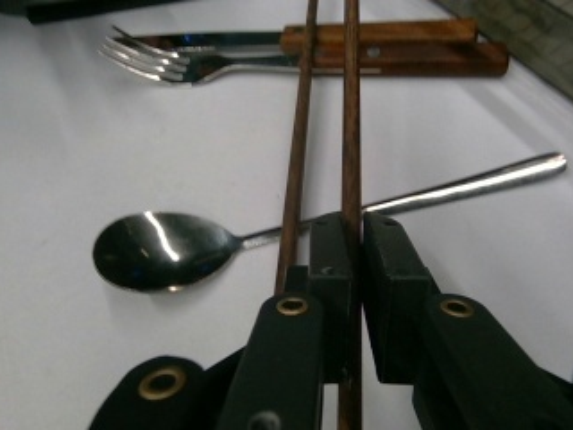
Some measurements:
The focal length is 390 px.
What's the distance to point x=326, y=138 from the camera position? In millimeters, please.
177

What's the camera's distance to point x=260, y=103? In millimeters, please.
196

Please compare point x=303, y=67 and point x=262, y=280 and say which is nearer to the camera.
point x=262, y=280

